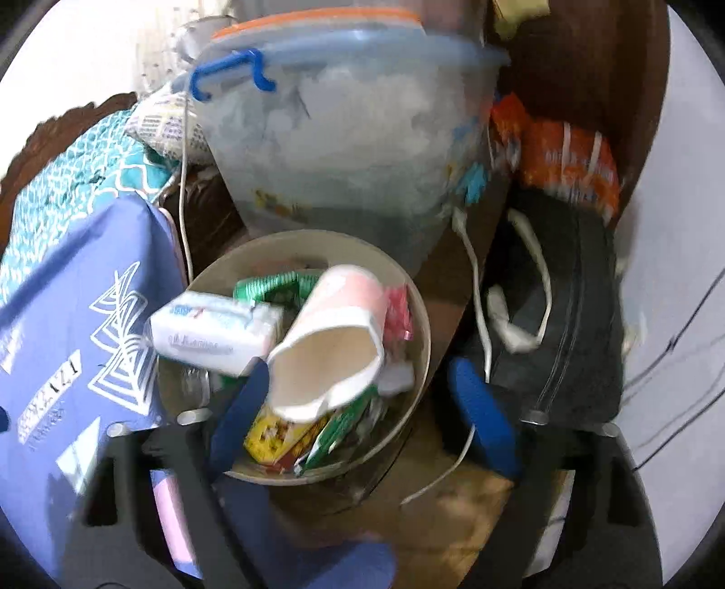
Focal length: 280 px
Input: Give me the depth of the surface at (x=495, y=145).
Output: 66.3 centimetres
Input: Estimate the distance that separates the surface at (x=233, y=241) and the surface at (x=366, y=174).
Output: 36.5 centimetres
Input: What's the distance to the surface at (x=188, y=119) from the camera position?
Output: 36.8 centimetres
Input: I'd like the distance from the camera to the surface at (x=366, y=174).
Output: 30.1 centimetres
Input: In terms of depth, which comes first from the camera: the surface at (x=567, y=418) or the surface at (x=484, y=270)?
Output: the surface at (x=567, y=418)
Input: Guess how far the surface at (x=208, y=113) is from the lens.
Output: 28.7 centimetres
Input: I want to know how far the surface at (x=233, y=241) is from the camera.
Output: 53.9 centimetres
